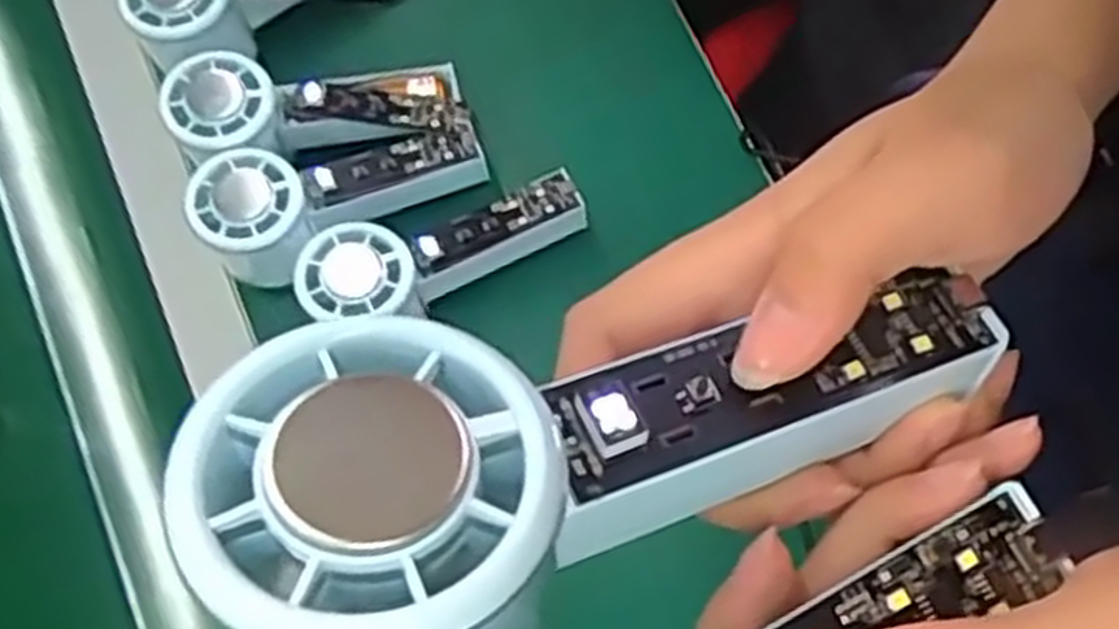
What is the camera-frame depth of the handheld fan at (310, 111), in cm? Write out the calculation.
Edges: (159, 109), (462, 97)
Physical span across the view ~ 16.6 cm
Span in pixels = sqrt((462 - 159)**2 + (109 - 97)**2) = 303 px
Focal length ~ 1080 px
Distance = focal length * physical span / span in pixels = 1080 * 16.6 / 303 = 59.2 cm
